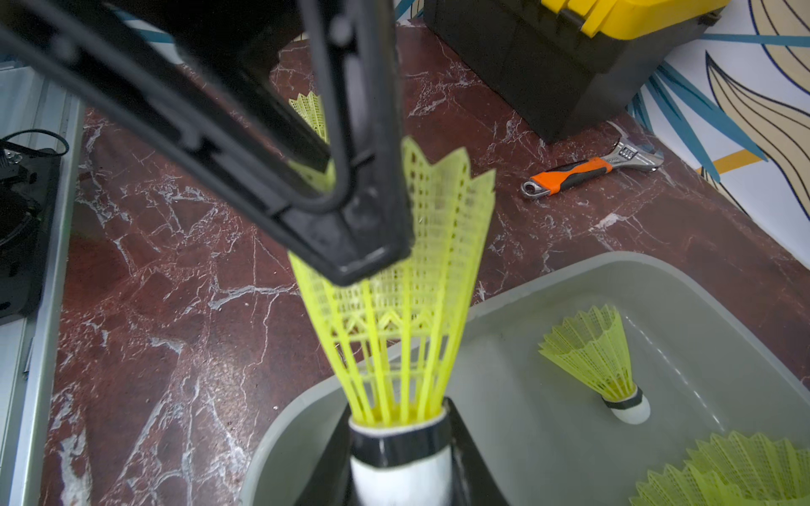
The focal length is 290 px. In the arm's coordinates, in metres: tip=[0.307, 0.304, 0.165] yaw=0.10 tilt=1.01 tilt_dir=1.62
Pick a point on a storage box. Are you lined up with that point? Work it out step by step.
Storage box: at (635, 262)
Where the gripper would land if it went straight down: (383, 423)
Gap right in the picture ~ 0.197 m
Gap up in the picture ~ 0.107 m
Picture right, in the arm's axes = (cos(yaw), sin(yaw)) = (cos(0.10), sin(0.10)) = (0.995, 0.100)
Picture up, in the arm's axes = (-sin(yaw), cos(yaw)) = (-0.100, 0.995)
Move = gap right * picture right + gap up * picture up = 0.197 * (0.995, 0.100) + 0.107 * (-0.100, 0.995) = (0.185, 0.126) m
Target = tip + move = (0.307, 0.304) + (0.185, 0.126) = (0.492, 0.430) m
Length of the move = sqrt(0.185**2 + 0.126**2) = 0.224 m
Lined up (within 0.02 m)? 0.224 >= 0.02, so no
